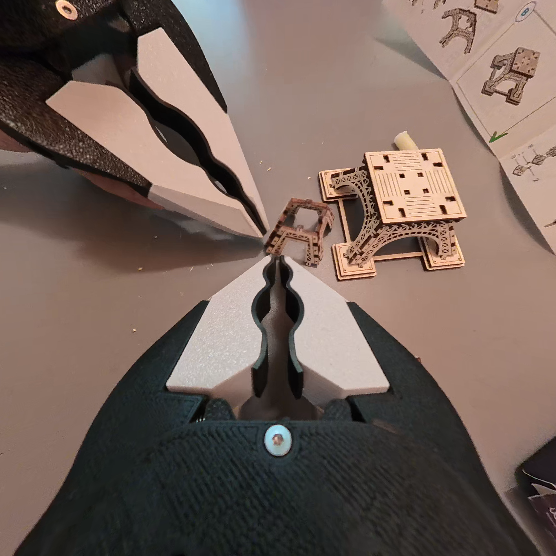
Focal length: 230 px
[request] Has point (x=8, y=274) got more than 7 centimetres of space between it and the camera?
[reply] yep
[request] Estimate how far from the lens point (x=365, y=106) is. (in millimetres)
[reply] roughly 197 millimetres
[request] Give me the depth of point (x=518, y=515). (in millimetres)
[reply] roughly 118 millimetres
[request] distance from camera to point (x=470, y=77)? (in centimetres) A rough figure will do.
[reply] roughly 19 centimetres
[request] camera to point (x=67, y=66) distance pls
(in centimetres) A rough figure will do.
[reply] roughly 9 centimetres
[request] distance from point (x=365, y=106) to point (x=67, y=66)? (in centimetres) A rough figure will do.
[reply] roughly 20 centimetres
